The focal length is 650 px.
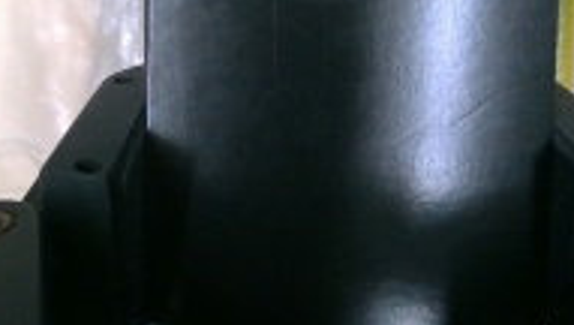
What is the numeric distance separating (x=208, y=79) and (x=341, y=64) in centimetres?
1.8

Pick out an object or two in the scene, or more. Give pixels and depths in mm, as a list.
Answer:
- box (353, 97): 85 mm

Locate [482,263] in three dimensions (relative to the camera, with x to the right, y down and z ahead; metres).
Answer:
(0.025, 0.013, 0.086)

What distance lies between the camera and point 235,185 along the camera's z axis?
87mm

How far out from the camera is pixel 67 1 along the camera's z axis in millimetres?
174

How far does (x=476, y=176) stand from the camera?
0.085 m

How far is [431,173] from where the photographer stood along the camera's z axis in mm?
85

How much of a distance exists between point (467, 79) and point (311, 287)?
3.4 cm

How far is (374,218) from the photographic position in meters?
0.086

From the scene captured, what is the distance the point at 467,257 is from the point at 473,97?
0.068 feet

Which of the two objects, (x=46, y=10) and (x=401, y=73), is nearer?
(x=401, y=73)

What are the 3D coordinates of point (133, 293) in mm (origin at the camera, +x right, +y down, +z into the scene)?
(-20, 17, 85)

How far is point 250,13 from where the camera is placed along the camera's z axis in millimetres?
84

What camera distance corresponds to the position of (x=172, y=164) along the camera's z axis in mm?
87

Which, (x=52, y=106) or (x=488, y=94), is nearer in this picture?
(x=488, y=94)

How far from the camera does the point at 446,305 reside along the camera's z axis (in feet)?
0.283

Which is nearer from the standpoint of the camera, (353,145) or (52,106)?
(353,145)
